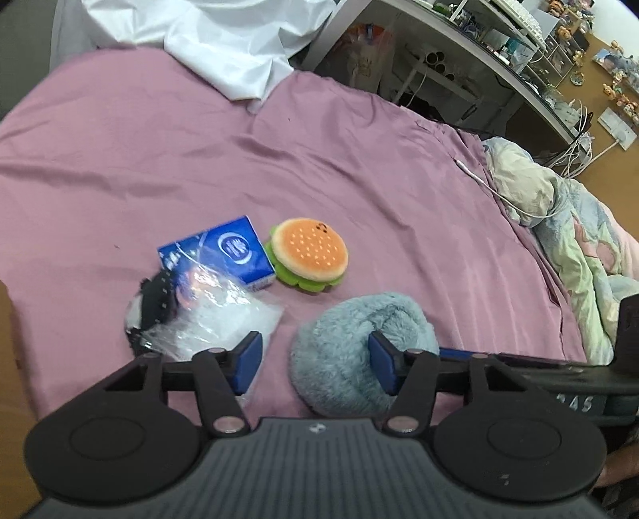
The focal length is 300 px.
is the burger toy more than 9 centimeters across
No.
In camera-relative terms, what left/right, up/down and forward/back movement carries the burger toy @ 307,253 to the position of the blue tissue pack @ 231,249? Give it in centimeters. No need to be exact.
5 centimeters to the left, 0 centimeters up, 1 centimeter back.
